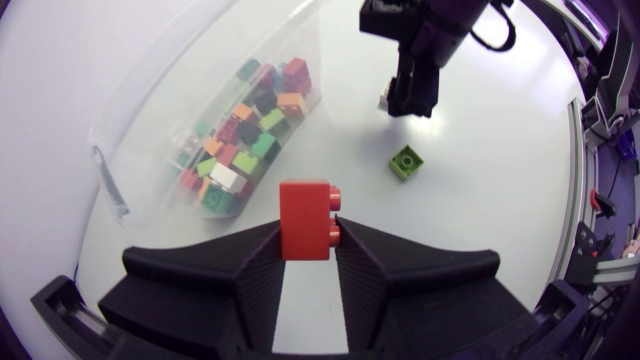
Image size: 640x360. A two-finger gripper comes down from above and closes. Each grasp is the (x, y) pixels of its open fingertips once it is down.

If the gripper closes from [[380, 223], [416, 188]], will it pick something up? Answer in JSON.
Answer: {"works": false, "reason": "misses"}

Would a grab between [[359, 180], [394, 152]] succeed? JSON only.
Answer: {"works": false, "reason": "finger_hits_object"}

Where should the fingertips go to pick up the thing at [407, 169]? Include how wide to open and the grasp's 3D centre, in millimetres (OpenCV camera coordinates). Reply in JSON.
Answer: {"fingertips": [[387, 143], [425, 184]], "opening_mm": 72, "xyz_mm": [121, 1, 267]}

